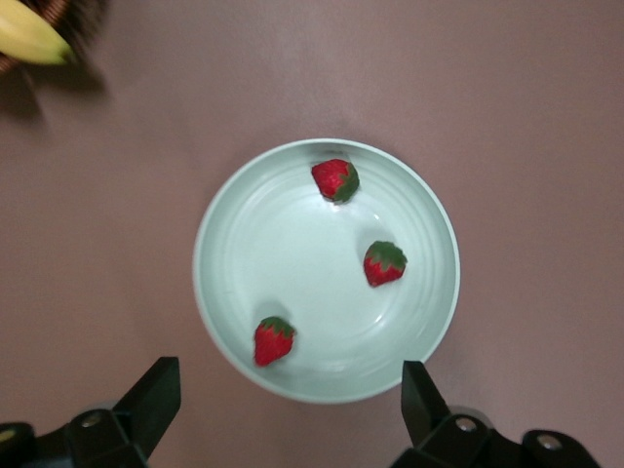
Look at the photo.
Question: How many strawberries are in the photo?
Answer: Three strawberries

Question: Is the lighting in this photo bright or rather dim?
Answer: Rather dim

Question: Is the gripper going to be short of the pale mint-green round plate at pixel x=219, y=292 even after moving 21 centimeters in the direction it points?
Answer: No

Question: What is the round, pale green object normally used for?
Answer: It is normally used for serving or holding food.

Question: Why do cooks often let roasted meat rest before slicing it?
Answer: Resting helps the meat keep more of its juices when it is cut.

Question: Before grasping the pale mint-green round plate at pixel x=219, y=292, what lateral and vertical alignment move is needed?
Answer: 6.6 centimeters to the left, then 0.7 centimeters up

